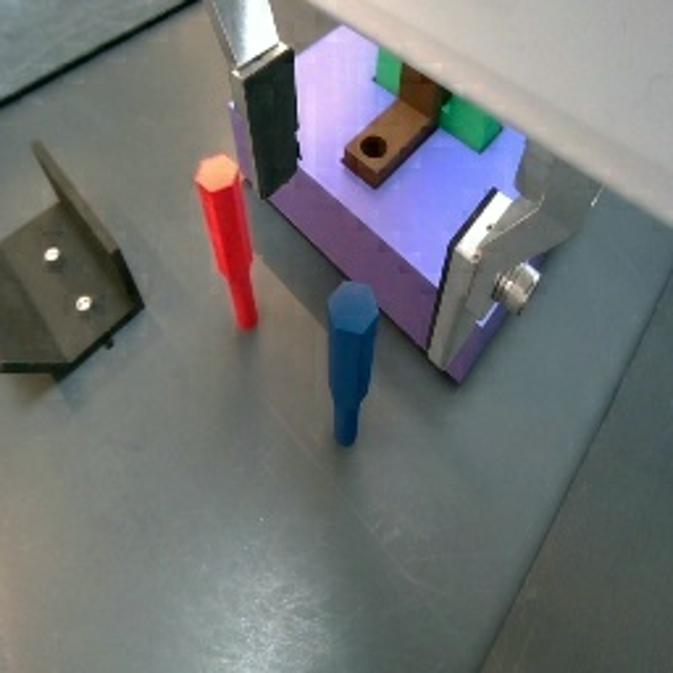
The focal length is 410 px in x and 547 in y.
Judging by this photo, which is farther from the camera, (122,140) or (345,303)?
(122,140)

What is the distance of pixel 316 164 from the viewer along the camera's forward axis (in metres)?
0.29

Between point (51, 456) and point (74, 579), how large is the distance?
6.3cm

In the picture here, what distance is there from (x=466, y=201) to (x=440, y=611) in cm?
19.0

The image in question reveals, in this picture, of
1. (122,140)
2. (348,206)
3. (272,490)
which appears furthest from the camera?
(122,140)

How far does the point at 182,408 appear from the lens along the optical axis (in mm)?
268

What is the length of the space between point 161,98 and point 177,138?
55 mm

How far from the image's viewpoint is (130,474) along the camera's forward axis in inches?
9.82

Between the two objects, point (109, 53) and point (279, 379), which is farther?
point (109, 53)

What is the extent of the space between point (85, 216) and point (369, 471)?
0.23 meters

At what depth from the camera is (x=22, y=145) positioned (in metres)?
0.38

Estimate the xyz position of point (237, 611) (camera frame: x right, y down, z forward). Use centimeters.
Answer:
(-4.9, 11.1, 21.8)

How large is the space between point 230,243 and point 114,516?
13.8 cm

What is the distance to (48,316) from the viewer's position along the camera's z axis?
0.29 m

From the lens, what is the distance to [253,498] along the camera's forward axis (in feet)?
0.80

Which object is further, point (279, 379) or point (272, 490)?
point (279, 379)

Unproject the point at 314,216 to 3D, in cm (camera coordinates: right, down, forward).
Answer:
(-1.1, -6.6, 30.4)

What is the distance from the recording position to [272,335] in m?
0.29

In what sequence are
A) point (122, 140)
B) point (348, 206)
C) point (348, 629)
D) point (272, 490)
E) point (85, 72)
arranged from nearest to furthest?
point (348, 629)
point (272, 490)
point (348, 206)
point (122, 140)
point (85, 72)

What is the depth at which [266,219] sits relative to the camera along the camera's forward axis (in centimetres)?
34.1

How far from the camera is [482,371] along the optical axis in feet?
0.92

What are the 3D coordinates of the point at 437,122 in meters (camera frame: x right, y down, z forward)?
(0.081, -0.119, 0.303)

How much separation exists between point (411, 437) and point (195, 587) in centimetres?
14.2
